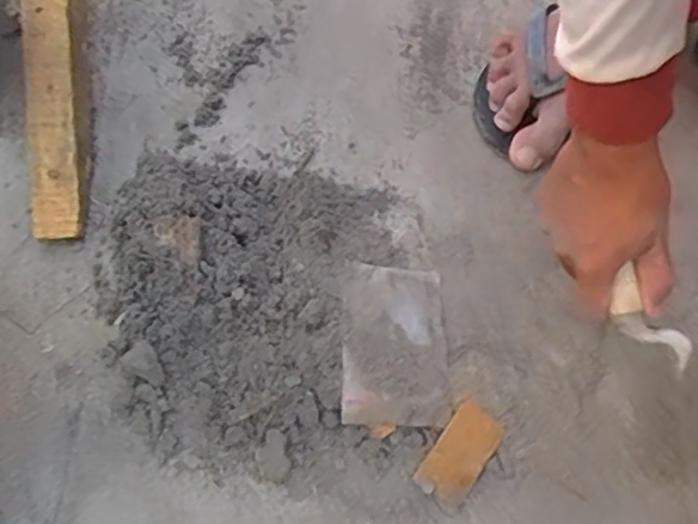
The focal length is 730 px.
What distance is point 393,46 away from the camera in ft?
2.316

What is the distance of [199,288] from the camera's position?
56.7 centimetres

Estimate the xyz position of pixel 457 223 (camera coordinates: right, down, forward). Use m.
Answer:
(0.094, -0.034, 0.633)

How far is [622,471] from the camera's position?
1.792 ft

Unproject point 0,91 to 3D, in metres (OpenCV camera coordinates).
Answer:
(-0.326, -0.159, 0.683)

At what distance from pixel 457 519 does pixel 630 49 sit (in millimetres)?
340

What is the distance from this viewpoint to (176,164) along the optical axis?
62.1cm

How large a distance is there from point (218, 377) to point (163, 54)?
0.328 meters

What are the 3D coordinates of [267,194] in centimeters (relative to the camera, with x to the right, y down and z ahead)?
(-7.0, -5.8, 62.7)

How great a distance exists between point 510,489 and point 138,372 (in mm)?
296

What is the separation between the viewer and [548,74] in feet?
2.107

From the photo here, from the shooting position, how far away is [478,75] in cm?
68.8

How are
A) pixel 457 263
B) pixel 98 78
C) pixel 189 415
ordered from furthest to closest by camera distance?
pixel 98 78 → pixel 457 263 → pixel 189 415

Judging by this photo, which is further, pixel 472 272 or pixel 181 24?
pixel 181 24

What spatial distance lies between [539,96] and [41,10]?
0.434 metres

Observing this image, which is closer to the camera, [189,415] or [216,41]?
[189,415]

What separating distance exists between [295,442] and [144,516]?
0.410ft

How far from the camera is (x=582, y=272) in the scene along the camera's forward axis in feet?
1.695

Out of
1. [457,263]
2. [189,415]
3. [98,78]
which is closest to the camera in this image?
[189,415]

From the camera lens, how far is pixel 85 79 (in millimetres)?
675

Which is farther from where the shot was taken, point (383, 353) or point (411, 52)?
point (411, 52)

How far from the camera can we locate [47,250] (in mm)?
623

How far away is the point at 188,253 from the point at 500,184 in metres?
0.278
